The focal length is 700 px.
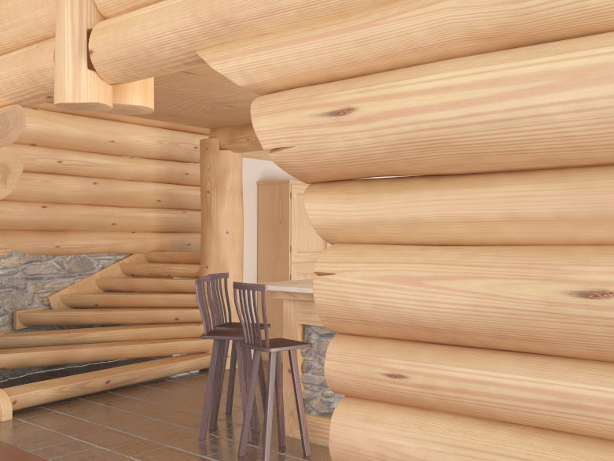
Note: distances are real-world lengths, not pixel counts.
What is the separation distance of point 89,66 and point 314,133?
7.78ft

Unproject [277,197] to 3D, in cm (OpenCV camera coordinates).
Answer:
(-40, -44, 925)

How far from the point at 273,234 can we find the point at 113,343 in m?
2.53

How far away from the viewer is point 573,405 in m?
2.69

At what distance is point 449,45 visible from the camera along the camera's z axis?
3.14 m

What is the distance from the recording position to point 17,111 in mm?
5792

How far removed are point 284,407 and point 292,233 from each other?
3.59 m

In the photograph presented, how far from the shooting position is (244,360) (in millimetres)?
5901

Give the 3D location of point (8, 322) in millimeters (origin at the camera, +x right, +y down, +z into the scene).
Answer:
(-3457, 1059, 7977)

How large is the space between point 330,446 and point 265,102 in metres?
1.80

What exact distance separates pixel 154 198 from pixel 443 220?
23.0 feet

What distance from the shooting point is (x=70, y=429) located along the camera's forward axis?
19.5 feet

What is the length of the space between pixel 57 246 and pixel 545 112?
7059mm

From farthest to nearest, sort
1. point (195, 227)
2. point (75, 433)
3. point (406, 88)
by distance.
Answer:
point (195, 227)
point (75, 433)
point (406, 88)

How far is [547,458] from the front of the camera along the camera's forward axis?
2.75 m

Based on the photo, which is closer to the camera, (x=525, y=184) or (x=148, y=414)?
(x=525, y=184)

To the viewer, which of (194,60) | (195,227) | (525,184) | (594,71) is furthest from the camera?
(195,227)

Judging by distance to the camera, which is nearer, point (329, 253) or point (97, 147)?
point (329, 253)

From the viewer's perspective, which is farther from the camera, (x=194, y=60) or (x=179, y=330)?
(x=179, y=330)

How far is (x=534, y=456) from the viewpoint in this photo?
9.12ft

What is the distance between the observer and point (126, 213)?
365 inches

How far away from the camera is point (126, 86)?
16.8 feet

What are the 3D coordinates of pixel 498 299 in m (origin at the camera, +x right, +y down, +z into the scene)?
(0.77, 0.28, 2.85)
